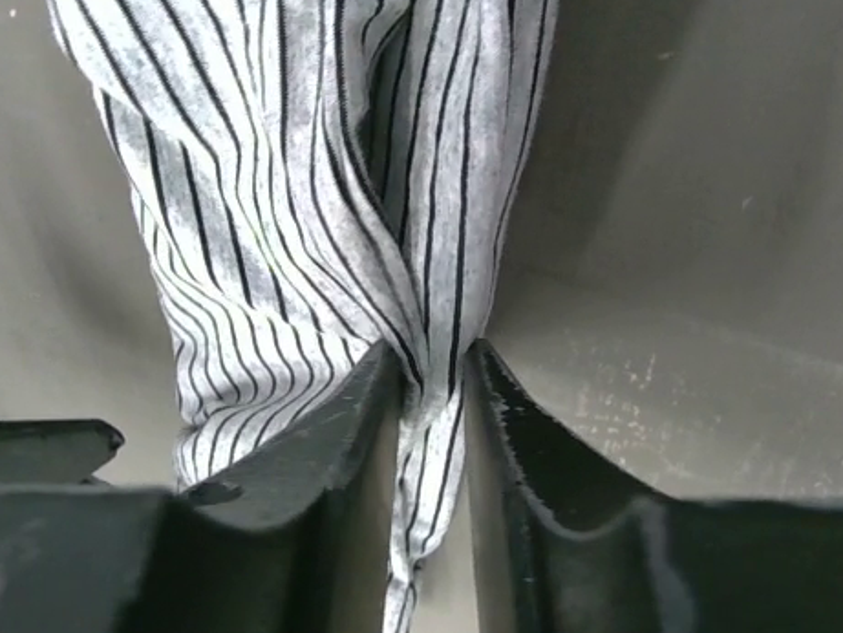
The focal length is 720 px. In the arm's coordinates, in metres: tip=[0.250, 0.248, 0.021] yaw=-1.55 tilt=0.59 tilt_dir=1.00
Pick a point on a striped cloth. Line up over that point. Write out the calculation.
Striped cloth: at (300, 2)
Where the gripper would land: (431, 354)
Gap right in the picture ≈ -0.015 m
Gap up in the picture ≈ 0.071 m
Picture right, in the arm's axes = (cos(yaw), sin(yaw)) = (cos(-1.55), sin(-1.55)) = (0.021, -1.000)
Picture up, in the arm's axes = (-sin(yaw), cos(yaw)) = (1.000, 0.021)
Move = gap right × picture right + gap up × picture up = -0.015 × (0.021, -1.000) + 0.071 × (1.000, 0.021) = (0.071, 0.016) m
Target = tip + move = (0.250, 0.248) + (0.071, 0.016) = (0.321, 0.264) m
Distance to move = √(0.071² + 0.016²) = 0.073 m
Lined up to begin with (within 0.02 m)? 0.073 ≥ 0.02, so no
